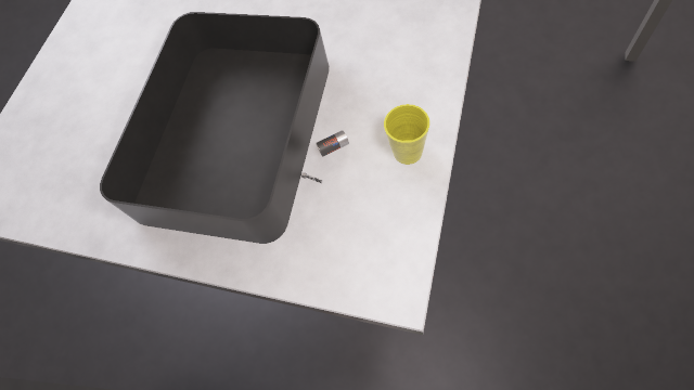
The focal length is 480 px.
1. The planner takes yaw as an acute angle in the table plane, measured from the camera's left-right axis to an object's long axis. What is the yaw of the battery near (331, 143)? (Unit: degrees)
26 deg.
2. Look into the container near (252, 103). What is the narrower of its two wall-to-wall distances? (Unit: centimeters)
27.0 centimetres.
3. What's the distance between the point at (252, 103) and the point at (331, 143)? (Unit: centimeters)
18.8 centimetres.
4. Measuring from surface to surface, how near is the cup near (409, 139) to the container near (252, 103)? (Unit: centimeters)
13.4 centimetres.
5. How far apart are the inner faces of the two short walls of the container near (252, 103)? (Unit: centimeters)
37.4 centimetres.
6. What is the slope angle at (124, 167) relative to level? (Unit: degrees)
90 deg.
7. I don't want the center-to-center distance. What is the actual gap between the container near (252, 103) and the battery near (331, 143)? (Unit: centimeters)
1.6 centimetres.
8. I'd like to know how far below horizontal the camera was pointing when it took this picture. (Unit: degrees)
63 deg.
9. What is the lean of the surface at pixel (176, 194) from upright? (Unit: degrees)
90 deg.
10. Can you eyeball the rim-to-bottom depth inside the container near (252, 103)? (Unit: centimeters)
9.0 centimetres.
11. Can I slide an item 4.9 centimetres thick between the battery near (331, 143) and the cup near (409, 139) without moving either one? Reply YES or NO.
YES.
